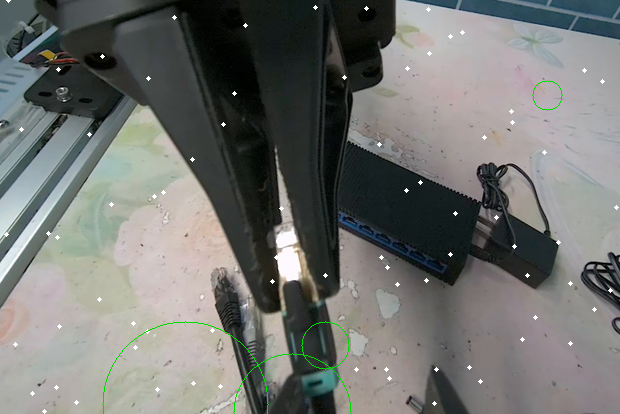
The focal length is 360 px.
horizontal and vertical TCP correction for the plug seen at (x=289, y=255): Left 1.8cm; up 2.7cm.
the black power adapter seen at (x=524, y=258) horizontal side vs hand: Right.
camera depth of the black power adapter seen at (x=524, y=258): 28.0cm.
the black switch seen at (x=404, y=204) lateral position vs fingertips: Right 3.9cm.
